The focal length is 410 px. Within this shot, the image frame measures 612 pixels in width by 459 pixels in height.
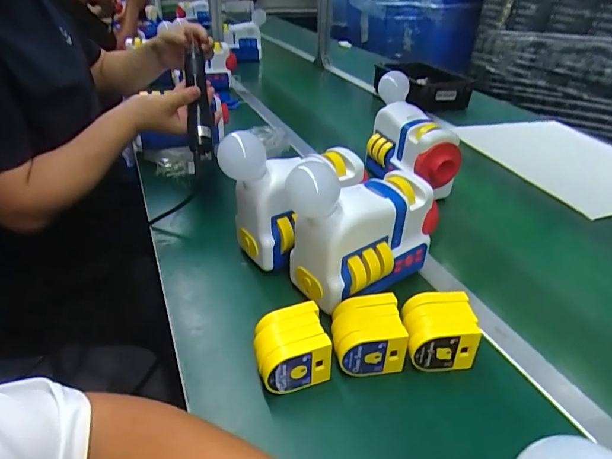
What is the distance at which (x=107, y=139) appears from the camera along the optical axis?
0.61m

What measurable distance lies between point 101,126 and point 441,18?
1767 millimetres

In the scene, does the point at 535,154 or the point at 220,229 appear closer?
the point at 220,229

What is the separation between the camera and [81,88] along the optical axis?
704mm

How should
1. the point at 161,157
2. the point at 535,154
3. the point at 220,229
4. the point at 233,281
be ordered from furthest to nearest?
the point at 535,154 > the point at 161,157 > the point at 220,229 > the point at 233,281

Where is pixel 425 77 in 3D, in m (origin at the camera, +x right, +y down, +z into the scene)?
(0.428, -0.544, 1.469)

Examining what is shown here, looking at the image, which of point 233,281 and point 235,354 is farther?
point 233,281

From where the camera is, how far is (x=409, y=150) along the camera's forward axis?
765 millimetres

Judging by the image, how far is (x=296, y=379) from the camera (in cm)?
43.0

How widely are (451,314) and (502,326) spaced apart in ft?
0.35

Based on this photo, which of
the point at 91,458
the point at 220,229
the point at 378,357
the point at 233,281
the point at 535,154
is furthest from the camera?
the point at 535,154

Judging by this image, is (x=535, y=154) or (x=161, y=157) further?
(x=535, y=154)

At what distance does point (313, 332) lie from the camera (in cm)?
43.2

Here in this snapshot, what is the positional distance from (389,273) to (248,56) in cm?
126.6

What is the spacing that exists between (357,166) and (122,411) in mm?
419

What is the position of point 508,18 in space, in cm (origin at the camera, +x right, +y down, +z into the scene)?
(77.1, -80.3, 156.4)

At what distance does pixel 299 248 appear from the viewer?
20.75 inches

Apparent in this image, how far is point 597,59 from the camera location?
1.25 metres

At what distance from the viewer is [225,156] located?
1.745 feet

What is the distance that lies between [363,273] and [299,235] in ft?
0.30

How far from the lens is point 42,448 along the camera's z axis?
276mm

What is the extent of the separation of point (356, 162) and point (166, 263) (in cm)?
31.8

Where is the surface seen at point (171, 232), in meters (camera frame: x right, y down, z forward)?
(-0.221, 0.004, 0.675)
